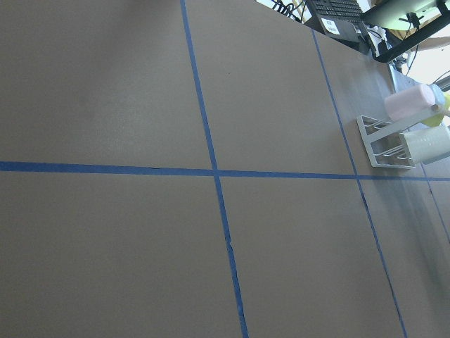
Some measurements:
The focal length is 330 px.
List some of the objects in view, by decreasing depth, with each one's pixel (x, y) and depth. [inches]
1. white dish rack: [385, 145]; 34.1 in
2. white cup: [425, 145]; 29.8 in

